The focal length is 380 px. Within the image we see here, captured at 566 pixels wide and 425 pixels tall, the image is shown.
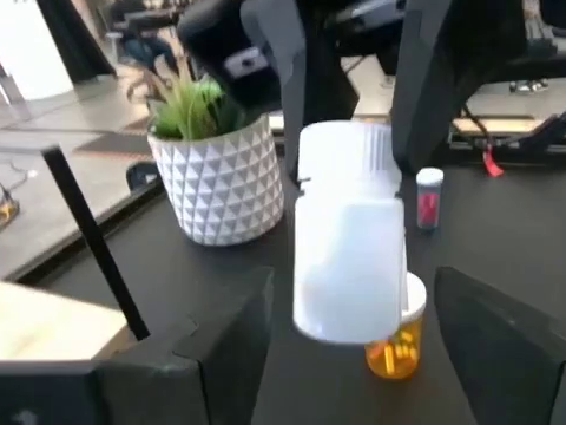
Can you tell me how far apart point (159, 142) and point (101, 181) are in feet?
8.954

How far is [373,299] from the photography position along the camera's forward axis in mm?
106

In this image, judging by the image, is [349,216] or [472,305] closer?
[472,305]

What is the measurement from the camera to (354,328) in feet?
0.352

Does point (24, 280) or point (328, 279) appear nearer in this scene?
point (328, 279)

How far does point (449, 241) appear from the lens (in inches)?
14.96

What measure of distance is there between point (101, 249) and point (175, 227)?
233 millimetres

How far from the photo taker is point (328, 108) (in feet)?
0.482

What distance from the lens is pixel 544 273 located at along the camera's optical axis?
31.8 centimetres

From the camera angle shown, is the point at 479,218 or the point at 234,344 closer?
the point at 234,344

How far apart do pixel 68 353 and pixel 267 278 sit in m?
0.246

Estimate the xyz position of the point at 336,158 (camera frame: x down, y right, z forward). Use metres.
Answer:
(-0.015, 0.016, 0.108)

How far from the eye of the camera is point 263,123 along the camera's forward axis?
40.5cm

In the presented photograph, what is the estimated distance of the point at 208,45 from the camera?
18.5cm

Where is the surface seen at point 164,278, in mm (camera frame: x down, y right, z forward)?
(68, -122, 411)

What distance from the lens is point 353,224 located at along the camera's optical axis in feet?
0.343

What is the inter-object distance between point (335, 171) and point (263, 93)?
0.385ft
